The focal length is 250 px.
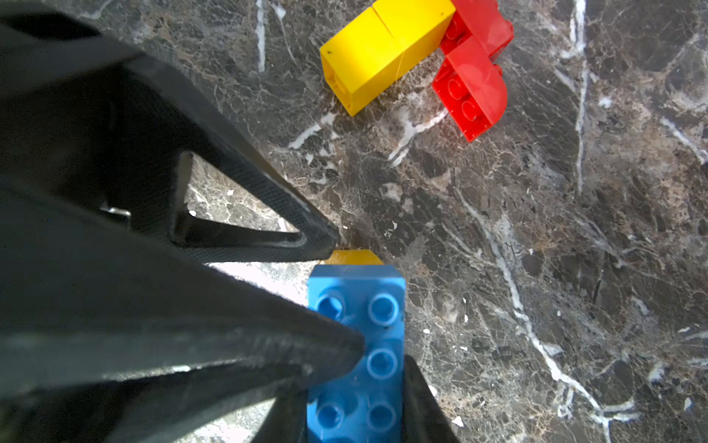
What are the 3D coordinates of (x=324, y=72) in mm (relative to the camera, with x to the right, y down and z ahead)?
(-18, -97, 167)

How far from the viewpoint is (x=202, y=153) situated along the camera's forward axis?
76 millimetres

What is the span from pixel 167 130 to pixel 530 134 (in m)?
0.212

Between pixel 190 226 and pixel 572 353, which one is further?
pixel 572 353

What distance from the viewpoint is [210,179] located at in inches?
7.08

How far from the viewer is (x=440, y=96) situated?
0.174 metres

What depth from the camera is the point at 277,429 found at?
6.2cm

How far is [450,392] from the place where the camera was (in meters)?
0.180

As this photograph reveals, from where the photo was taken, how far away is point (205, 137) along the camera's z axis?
0.073 metres

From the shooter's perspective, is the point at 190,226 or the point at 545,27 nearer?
the point at 190,226

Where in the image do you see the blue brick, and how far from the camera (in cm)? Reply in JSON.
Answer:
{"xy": [358, 280], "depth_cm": 7.5}

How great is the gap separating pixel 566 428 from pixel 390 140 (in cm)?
23.2

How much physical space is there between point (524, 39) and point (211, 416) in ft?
0.837

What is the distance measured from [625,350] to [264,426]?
251 millimetres

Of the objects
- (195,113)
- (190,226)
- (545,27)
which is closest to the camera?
(195,113)

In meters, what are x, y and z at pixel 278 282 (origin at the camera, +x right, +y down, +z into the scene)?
(-0.052, 0.037, 0.180)

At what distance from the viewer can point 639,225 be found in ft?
0.579

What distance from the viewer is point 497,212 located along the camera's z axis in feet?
0.582
